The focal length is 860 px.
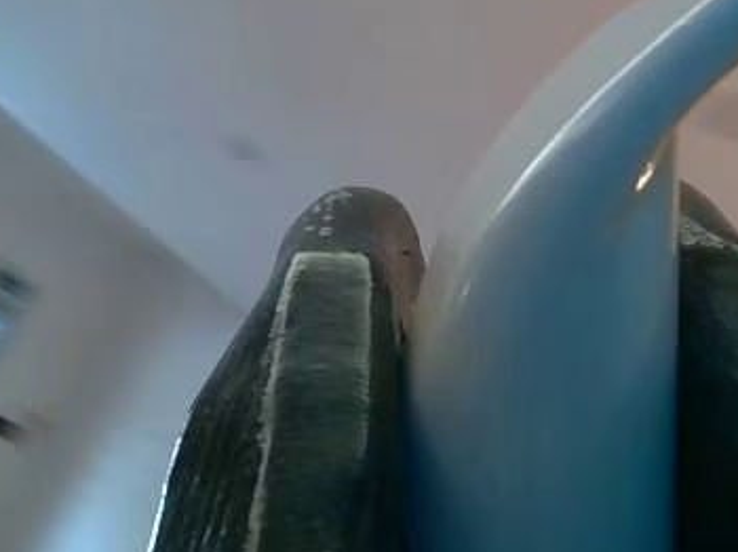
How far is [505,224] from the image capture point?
0.060 metres

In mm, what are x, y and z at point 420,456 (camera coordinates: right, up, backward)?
(4, -13, -64)

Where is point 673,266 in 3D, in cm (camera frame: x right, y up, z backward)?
(2.3, 0.1, -6.4)

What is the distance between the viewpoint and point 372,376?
2.43 inches

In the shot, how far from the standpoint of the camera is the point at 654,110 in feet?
0.196

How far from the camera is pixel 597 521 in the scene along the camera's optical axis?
0.201 feet

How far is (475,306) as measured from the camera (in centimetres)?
6.1

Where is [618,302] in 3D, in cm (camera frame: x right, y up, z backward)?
(1.7, -0.2, -6.0)

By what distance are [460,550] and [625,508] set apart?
0.012 meters

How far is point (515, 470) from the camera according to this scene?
6.1cm

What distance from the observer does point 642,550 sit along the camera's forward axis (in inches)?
2.44

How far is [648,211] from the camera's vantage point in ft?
0.199

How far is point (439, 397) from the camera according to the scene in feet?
0.207

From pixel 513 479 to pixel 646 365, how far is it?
0.012 m

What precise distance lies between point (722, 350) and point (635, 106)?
0.72 inches
